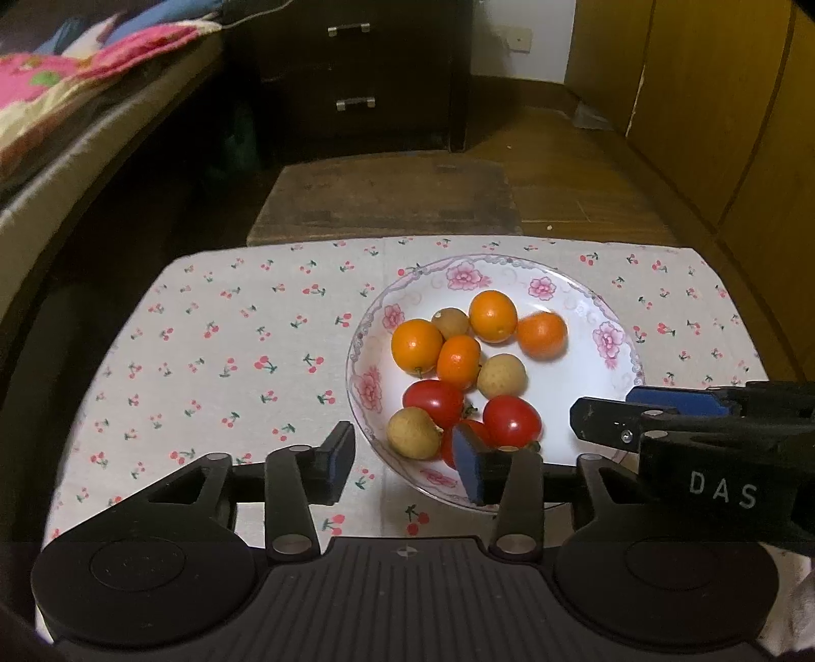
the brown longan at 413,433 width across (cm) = 2.9
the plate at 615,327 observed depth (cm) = 23.3
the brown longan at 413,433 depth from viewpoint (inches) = 7.4
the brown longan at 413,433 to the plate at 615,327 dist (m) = 0.156
